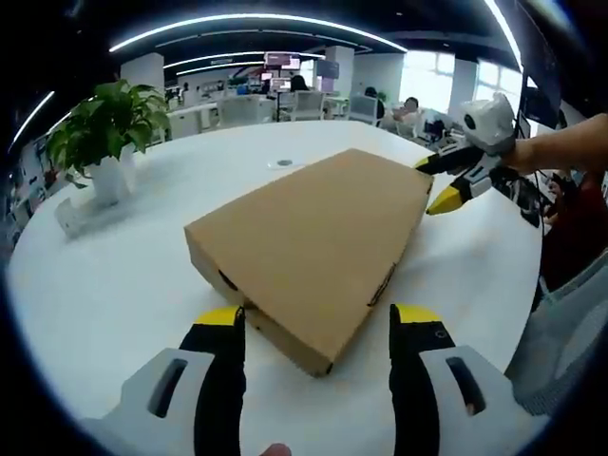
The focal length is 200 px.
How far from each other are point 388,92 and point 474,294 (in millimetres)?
6139

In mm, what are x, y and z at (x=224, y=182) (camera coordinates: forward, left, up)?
(404, 192, 82)

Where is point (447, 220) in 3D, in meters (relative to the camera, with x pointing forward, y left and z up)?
(0.337, -0.268, 0.000)

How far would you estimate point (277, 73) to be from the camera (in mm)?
2940

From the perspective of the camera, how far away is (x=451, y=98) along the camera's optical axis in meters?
3.25

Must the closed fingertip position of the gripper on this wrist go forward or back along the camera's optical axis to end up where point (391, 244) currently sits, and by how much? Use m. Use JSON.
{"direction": "forward", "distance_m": 0.022}

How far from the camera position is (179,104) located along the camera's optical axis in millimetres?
3646

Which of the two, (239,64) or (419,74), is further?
(239,64)

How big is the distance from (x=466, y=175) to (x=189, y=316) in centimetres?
37.1

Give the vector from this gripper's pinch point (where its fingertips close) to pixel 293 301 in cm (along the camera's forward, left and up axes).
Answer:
(-1.9, 0.8, 0.6)

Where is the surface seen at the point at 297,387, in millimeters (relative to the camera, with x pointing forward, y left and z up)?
(130, 13, -144)

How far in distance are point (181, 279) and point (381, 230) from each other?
0.771ft

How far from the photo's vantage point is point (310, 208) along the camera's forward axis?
0.575ft

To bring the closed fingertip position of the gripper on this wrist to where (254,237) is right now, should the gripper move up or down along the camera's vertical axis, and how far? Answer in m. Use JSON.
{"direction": "up", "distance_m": 0.039}

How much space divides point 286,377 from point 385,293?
143 millimetres

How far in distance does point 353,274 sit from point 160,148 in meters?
0.97

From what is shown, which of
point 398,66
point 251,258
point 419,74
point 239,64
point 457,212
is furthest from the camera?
point 239,64

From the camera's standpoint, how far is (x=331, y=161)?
26.3 centimetres

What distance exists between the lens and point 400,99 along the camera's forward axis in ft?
14.61

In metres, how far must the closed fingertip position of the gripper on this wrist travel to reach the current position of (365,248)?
0.05

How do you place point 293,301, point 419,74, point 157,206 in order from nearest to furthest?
point 293,301 → point 157,206 → point 419,74

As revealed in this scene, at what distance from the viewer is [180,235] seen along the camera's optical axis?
0.883 feet

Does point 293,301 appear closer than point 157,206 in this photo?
Yes

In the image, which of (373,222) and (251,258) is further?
(373,222)

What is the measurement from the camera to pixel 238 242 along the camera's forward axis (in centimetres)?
13.7

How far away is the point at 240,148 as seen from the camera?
591 millimetres

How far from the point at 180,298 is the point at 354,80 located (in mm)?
7281
